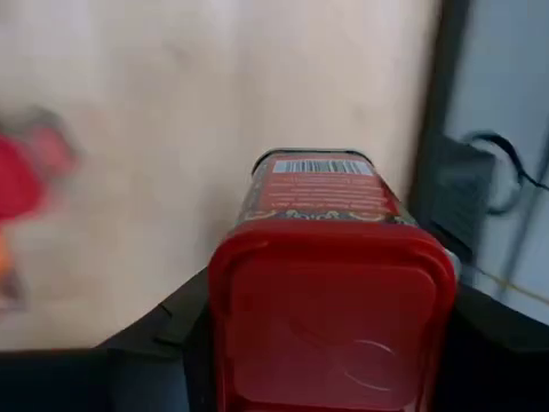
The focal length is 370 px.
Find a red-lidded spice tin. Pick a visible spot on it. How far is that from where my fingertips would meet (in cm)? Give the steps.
Where the fingertips would meet: at (309, 270), depth ≈ 10.9 cm
Red-lidded spice tin: at (333, 282), depth ≈ 6.7 cm
Ahead = object depth - fingertip depth = 6.7 - 10.9 = -4.2 cm
Right of the fingertips ≈ 0.0 cm
Down from the fingertips ≈ -0.5 cm
Distance = √(ahead² + right² + down²) = √((-4.2)² + 0.0² + (-0.5)²) = 4.2 cm
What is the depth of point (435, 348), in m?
0.072
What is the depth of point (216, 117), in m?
0.285
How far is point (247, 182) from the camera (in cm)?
31.3
